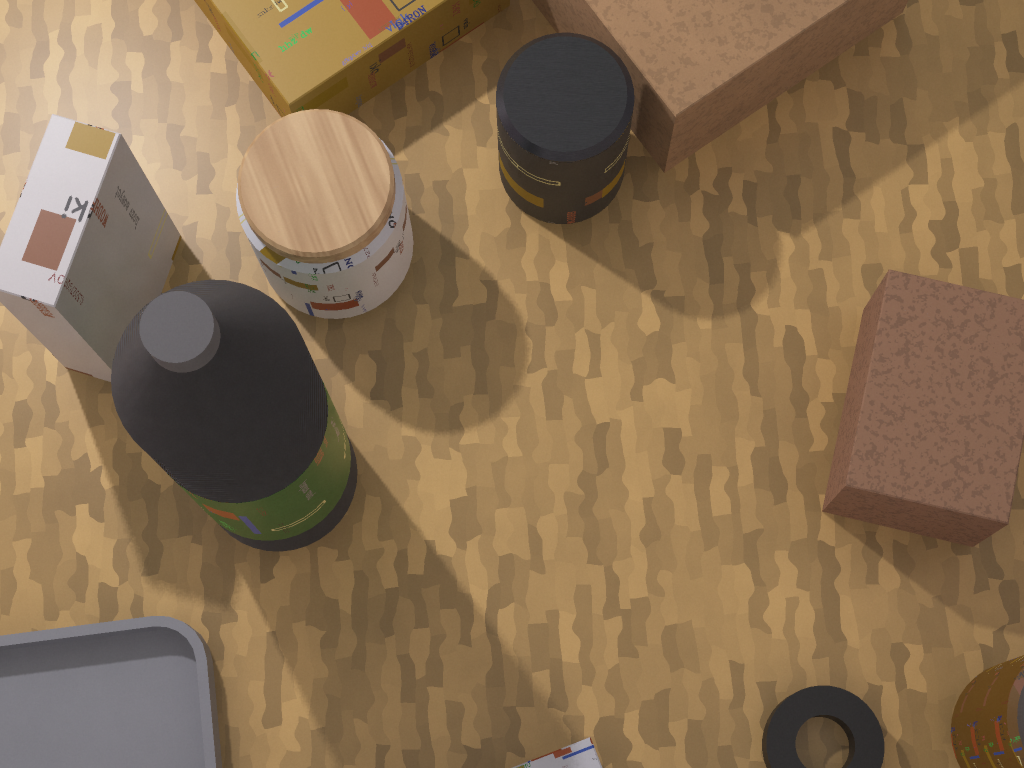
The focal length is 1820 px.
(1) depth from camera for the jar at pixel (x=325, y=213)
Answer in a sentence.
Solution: From the lens, the jar at pixel (x=325, y=213) is about 0.952 m away.
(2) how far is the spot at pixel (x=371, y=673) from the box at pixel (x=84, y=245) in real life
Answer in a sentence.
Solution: From the box at pixel (x=84, y=245) to the spot at pixel (x=371, y=673) it is 0.284 m.
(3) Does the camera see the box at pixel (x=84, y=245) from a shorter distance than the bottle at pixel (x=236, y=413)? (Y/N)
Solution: N
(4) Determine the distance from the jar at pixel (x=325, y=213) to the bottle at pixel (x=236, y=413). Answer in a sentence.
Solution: The jar at pixel (x=325, y=213) and the bottle at pixel (x=236, y=413) are 0.205 m apart.
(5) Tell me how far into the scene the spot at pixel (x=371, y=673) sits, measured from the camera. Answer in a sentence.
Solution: The camera is separated from the spot at pixel (x=371, y=673) by 1.007 m.
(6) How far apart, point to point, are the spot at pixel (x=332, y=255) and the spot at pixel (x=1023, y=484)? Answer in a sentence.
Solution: The spot at pixel (x=332, y=255) and the spot at pixel (x=1023, y=484) sit about 0.409 m from each other.
